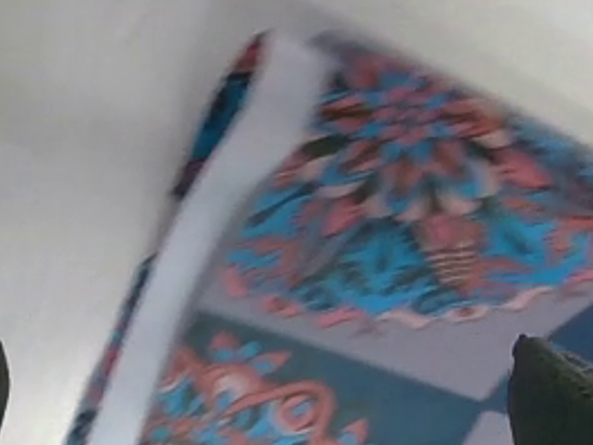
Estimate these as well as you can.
Could you estimate how much farther the spot at (x=459, y=443) is from the camera than the spot at (x=115, y=1)?

41 millimetres

How much distance separates the camera from the spot at (x=261, y=353)?

195 millimetres

How far does the spot at (x=275, y=64) lie from the point of view of this shot?

180 millimetres

